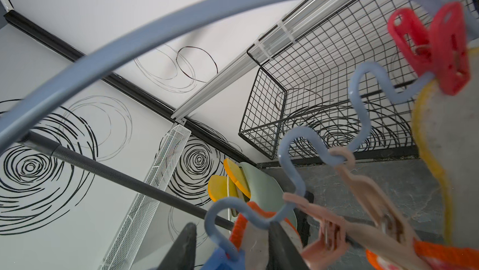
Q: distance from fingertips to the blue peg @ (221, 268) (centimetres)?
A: about 1.9cm
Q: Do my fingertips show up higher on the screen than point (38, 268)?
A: yes
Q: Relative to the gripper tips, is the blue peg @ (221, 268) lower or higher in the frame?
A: lower
